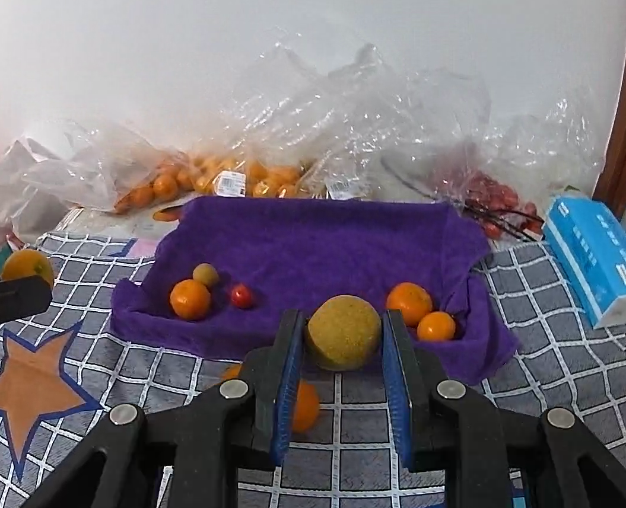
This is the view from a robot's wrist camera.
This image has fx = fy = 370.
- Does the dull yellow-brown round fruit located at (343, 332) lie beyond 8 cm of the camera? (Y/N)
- Y.
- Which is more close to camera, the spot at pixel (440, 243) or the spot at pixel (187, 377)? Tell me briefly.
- It's the spot at pixel (187, 377).
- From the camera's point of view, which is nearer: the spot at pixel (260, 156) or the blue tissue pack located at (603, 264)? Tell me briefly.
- The blue tissue pack located at (603, 264), by the look of it.
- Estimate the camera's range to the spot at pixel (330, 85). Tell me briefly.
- 46.1 cm, roughly.
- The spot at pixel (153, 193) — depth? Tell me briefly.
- That's 53.0 cm.
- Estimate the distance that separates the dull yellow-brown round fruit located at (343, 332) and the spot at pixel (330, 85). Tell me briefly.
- About 43.5 cm.
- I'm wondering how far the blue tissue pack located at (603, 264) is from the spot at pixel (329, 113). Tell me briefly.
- ~38.2 cm
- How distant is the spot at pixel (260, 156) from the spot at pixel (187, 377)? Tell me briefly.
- Estimated: 32.1 cm.
